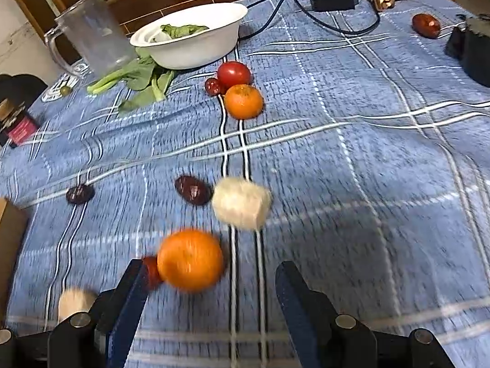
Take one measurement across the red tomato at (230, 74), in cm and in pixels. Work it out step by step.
Physical size ≈ 3.2 cm
Opposite edges: (217, 78), (249, 69)
Size in the image = √((249 − 217)² + (78 − 69)²) = 33 px
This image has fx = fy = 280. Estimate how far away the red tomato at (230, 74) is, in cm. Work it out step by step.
Depth = focal length × physical size / size in the image = 280 × 3.2 / 33 = 27.2 cm
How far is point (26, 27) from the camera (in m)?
1.17
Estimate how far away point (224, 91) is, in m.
0.26
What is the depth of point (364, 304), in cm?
11.8
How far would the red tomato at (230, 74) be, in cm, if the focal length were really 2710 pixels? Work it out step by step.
Depth = focal length × physical size / size in the image = 2710 × 3.2 / 33 = 262.8 cm
